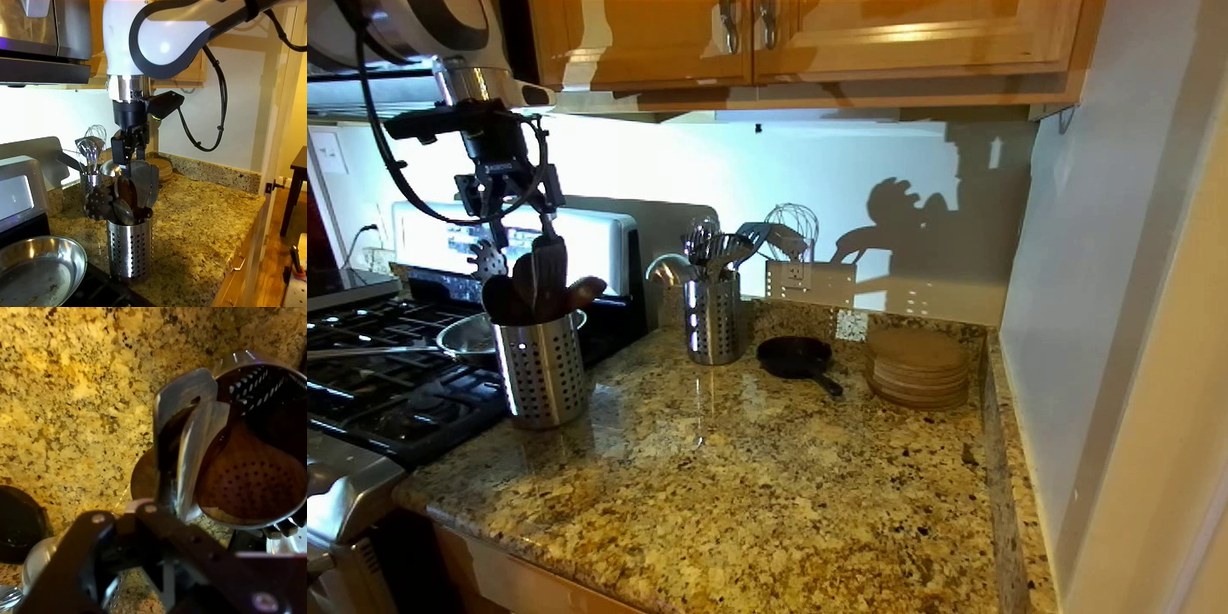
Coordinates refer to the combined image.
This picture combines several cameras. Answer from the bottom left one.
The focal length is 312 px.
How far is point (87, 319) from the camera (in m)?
0.424
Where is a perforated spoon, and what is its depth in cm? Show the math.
Pixel: (254, 486)
Endpoints: (213, 459), (288, 513)
Size in the image = √((288 - 213)² + (513 - 459)²) = 92 px
True size ≈ 7.3 cm
Distance from the camera = focal length · true size / size in the image = 312 · 7.3 / 92 = 24.8 cm
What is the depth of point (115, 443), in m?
0.491
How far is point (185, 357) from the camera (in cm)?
43.0
